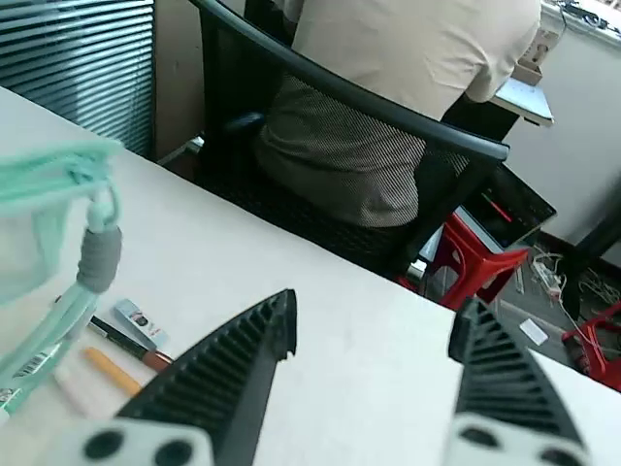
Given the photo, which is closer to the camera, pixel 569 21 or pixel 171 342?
pixel 171 342

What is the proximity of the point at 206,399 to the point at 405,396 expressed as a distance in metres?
0.41

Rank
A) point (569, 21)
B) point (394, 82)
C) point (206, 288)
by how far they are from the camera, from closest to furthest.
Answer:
point (206, 288)
point (394, 82)
point (569, 21)

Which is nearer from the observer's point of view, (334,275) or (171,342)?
(171,342)

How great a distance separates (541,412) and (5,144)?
64.0 cm

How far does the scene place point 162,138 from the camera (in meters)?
1.32

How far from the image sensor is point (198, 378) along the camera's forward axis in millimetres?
95

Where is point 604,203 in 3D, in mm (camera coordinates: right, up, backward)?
(1249, 132, -1942)

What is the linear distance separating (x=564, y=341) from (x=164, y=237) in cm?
162.3

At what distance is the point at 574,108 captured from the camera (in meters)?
1.79

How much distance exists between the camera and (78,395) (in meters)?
0.36

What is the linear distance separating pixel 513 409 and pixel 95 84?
47.85 inches

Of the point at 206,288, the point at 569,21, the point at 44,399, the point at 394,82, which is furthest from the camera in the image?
the point at 569,21

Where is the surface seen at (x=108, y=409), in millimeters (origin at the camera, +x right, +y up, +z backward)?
(-174, -144, -359)

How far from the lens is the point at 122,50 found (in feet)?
3.55

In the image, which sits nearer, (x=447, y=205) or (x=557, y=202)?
(x=447, y=205)

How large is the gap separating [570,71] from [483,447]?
2.01 m

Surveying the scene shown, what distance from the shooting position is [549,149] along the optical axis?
6.236 feet

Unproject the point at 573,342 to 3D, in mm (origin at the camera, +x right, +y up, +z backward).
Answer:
(930, -401, -1618)

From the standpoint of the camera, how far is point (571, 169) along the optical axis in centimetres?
191.6

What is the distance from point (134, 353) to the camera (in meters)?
0.40

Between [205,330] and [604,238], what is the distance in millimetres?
1958

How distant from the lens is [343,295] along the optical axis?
53.4 cm
